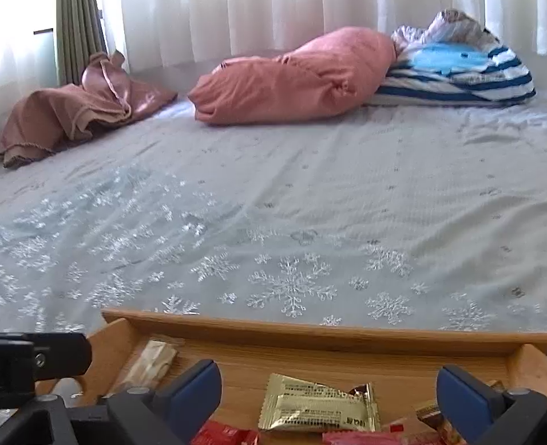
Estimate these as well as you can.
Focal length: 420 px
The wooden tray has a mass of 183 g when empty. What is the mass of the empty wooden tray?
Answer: The empty wooden tray has a mass of 183 g.
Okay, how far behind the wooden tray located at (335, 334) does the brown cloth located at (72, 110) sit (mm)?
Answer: 831
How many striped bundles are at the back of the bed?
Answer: One striped bundle
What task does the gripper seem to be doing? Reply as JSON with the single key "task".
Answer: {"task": "picking up or placing small wrapped snacks in a wooden tray"}
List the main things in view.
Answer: Gripper, wooden tray, wrapped snacks, snowflake-patterned cloth, pink pillow, striped bundle, brownish-pink cloth, curtains
